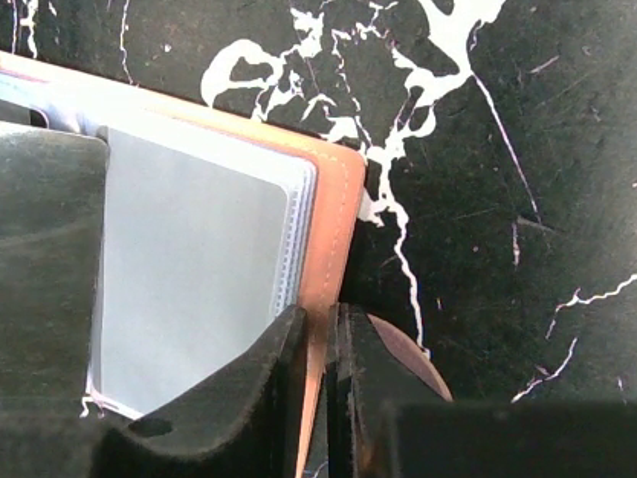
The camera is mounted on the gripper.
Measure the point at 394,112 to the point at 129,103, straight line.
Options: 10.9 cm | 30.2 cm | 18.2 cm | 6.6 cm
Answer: 6.6 cm
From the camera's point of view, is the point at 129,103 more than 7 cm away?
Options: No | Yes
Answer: Yes
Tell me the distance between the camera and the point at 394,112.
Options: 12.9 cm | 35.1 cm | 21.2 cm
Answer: 12.9 cm
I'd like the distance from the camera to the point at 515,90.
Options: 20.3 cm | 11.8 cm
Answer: 11.8 cm
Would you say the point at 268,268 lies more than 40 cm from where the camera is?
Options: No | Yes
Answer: No
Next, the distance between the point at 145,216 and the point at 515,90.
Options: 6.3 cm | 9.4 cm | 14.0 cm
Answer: 9.4 cm
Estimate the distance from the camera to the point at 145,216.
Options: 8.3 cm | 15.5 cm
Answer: 15.5 cm
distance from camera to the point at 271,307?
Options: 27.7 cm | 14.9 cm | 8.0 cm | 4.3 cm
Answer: 14.9 cm
